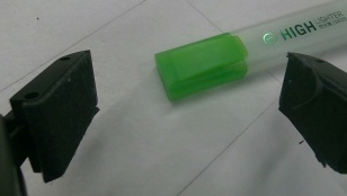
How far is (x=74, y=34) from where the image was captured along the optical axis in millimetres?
137

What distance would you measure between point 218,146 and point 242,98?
0.027 m

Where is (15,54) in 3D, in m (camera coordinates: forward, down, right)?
(0.132, -0.024, -0.086)

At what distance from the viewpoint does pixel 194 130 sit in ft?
0.385

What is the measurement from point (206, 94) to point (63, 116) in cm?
7.0

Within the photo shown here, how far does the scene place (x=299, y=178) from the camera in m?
0.109

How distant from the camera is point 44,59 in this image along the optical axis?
131mm

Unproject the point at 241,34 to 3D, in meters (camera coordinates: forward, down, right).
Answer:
(0.121, -0.032, 0.034)

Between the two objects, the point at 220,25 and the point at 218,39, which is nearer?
the point at 218,39

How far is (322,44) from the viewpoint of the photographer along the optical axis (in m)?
0.123

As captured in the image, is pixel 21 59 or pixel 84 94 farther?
pixel 21 59

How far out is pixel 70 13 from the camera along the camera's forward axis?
0.466 feet

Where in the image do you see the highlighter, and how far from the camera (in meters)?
(266, 49), 0.118 meters

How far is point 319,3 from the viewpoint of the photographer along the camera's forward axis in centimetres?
14.6

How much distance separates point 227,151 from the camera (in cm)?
11.4

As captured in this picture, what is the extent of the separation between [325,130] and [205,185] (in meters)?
0.054

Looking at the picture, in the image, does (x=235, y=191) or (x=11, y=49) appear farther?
(x=11, y=49)
